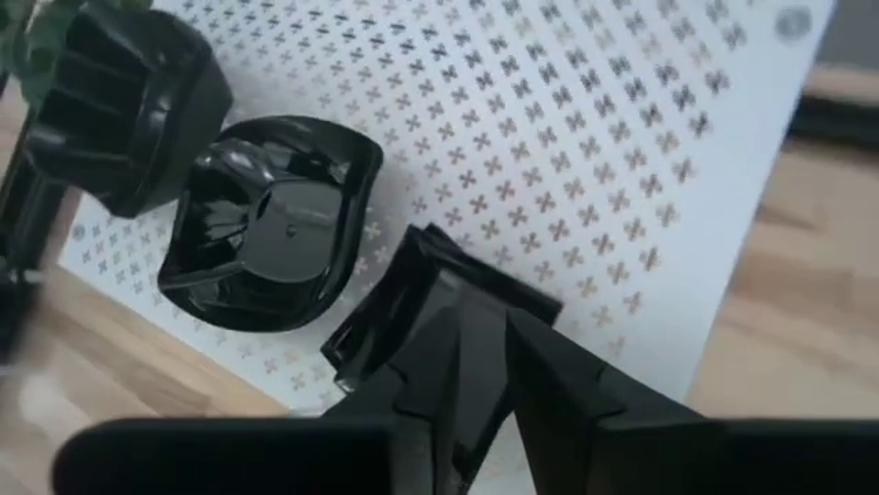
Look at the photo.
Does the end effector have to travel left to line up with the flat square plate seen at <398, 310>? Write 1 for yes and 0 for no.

1

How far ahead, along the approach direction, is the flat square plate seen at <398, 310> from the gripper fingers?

40 mm

